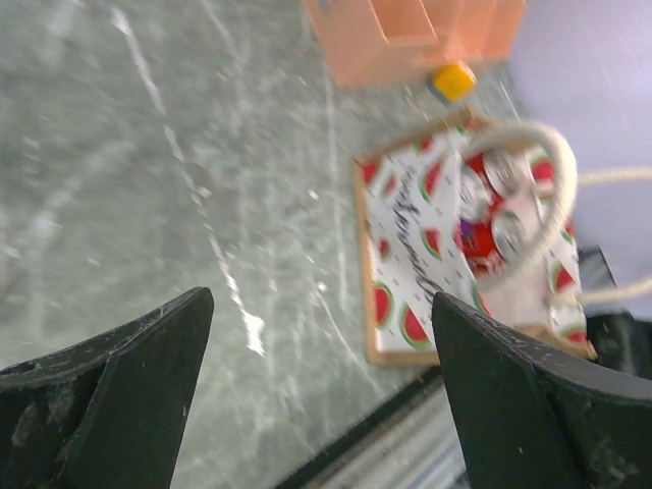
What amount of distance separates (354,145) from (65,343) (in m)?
0.335

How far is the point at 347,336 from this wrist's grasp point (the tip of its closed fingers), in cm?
26.0

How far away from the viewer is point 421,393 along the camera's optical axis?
0.434 m

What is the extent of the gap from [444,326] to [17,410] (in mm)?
111

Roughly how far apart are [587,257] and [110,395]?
79.7 centimetres

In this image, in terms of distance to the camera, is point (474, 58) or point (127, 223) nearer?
point (127, 223)

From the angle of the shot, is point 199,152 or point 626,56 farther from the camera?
point 626,56

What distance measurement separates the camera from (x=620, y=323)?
16.97 inches

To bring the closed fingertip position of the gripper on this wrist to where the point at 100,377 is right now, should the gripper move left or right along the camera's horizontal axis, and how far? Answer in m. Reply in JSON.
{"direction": "left", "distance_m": 0.044}

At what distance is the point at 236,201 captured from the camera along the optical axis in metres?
0.365

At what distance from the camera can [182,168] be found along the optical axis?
13.59 inches

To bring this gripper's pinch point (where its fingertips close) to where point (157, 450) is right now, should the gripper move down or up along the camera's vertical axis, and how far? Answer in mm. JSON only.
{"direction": "down", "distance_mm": 34}

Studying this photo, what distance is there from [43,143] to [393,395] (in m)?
0.383

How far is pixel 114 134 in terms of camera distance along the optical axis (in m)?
0.321

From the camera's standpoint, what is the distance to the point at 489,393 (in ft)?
0.313

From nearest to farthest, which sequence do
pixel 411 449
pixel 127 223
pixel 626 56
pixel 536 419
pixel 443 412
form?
pixel 536 419 → pixel 127 223 → pixel 411 449 → pixel 443 412 → pixel 626 56

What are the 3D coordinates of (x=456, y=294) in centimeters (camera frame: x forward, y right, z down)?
(31.4, 10.4, 3.8)

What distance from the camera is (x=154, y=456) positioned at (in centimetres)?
10.1

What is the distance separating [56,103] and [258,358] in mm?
258

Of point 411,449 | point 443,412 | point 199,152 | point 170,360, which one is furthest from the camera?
point 443,412

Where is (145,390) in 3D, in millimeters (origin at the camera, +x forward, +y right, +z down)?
(95, -43, 34)

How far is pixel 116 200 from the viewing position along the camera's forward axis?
312 mm

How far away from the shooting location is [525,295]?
1.316ft

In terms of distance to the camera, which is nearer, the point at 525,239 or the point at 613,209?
the point at 525,239

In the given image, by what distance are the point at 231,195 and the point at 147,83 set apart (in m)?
0.120

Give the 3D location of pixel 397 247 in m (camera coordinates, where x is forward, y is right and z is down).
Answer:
(0.381, 0.069, 0.000)

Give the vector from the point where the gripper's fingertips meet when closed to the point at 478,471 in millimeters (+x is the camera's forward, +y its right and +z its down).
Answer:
(-47, 38, 39)
